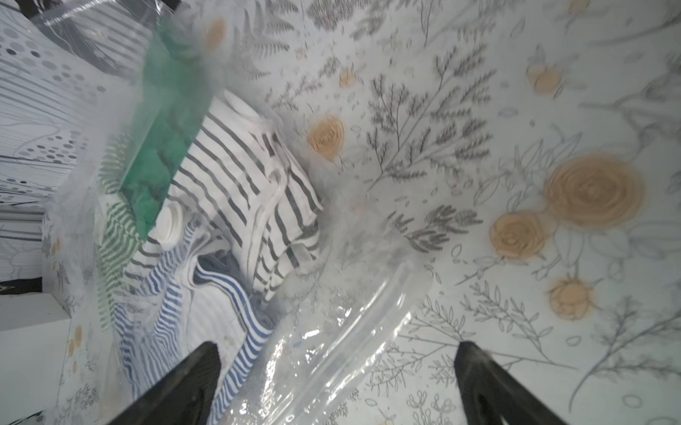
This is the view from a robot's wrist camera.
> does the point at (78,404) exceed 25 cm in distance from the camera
Yes
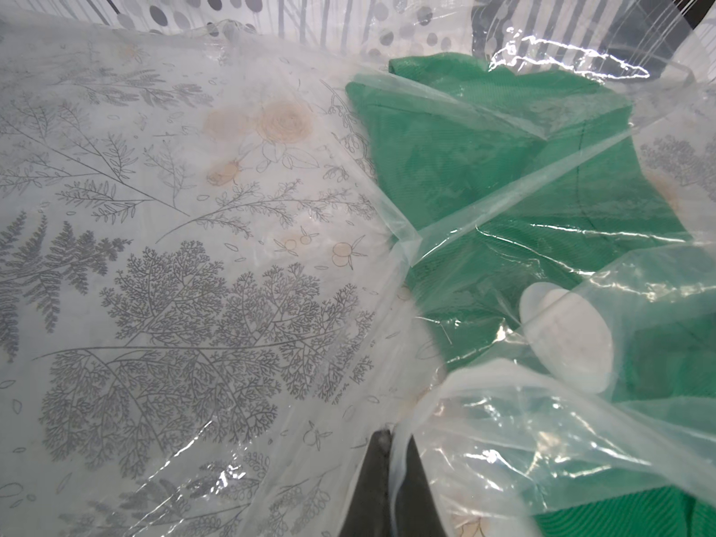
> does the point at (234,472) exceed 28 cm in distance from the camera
No
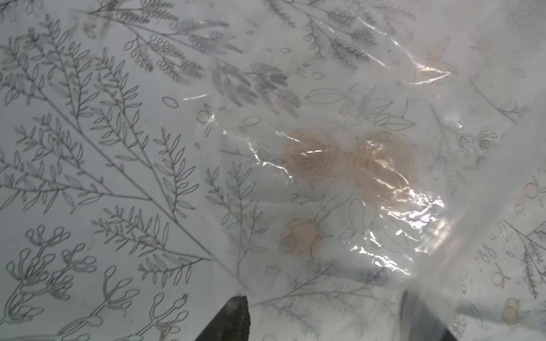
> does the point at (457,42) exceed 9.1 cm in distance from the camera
Yes
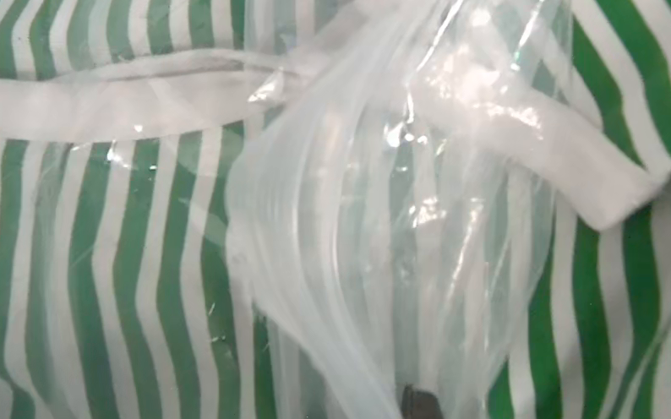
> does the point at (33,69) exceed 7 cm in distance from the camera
Yes
